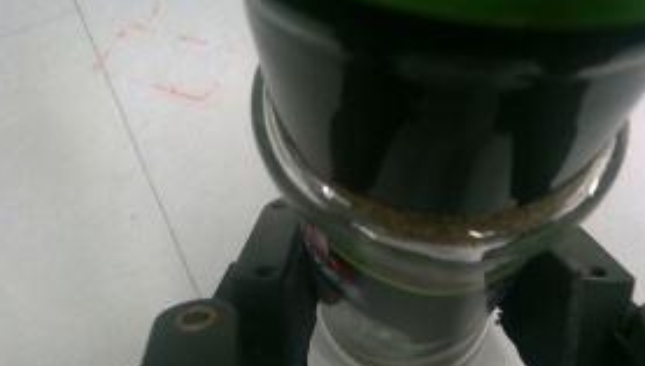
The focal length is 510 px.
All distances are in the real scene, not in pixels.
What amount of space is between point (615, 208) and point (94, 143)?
15.2 cm

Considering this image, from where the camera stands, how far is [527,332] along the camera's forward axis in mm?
83

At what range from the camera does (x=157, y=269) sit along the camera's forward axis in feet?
0.442

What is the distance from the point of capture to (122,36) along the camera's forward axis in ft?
0.597

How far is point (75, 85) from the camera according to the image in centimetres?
17.1

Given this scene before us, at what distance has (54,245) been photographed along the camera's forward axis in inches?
5.55

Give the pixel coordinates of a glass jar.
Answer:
(452, 101)

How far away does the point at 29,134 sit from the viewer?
16.2 cm

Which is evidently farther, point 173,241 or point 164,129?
point 164,129

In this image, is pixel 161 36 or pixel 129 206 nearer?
pixel 129 206

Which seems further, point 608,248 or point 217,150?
point 217,150

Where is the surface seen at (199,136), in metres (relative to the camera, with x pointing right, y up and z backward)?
(-0.037, 0.014, -0.156)

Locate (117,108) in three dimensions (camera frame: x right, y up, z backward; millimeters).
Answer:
(-64, 23, -165)

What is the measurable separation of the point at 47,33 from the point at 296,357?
0.167 m

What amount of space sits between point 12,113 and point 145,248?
0.229 feet

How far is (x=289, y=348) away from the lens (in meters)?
0.064

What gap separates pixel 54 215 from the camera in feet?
0.479
